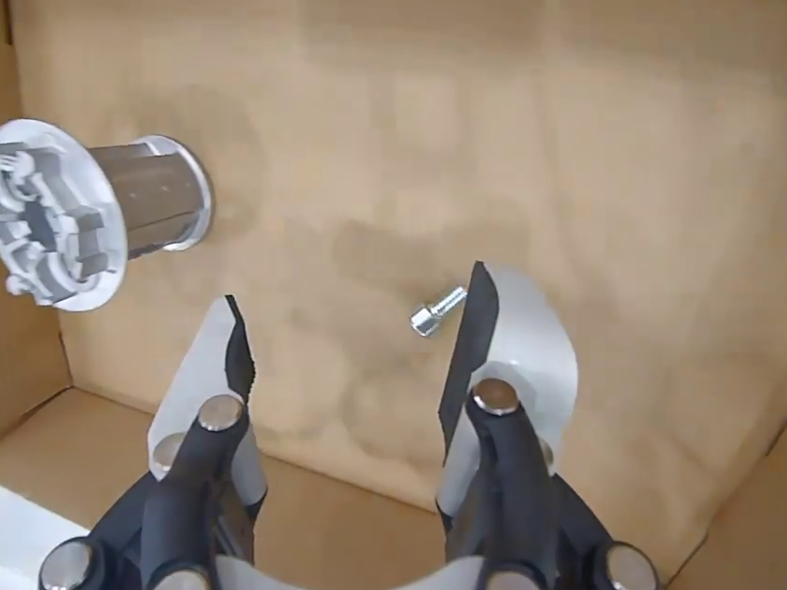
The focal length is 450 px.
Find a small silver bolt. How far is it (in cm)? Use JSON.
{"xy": [436, 311], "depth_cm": 15.5}
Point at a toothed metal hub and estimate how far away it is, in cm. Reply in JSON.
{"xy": [65, 213], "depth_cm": 11.7}
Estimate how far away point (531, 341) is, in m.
0.090
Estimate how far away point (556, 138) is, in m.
0.127
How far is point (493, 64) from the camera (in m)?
0.125
